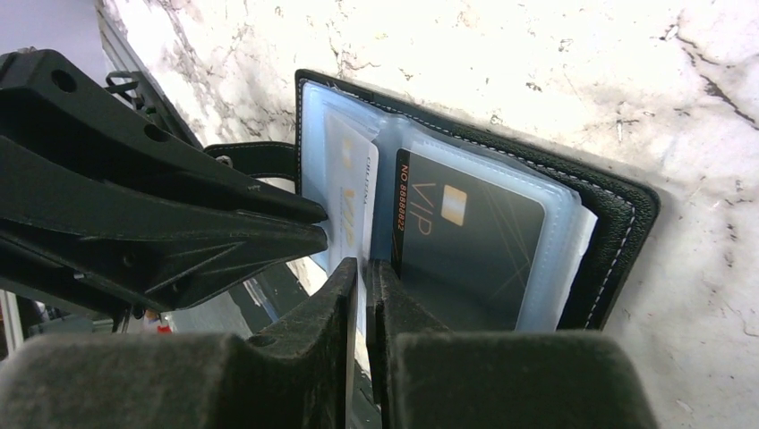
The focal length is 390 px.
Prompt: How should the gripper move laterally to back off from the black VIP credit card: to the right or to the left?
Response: left

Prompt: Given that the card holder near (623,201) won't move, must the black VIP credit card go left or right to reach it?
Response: right

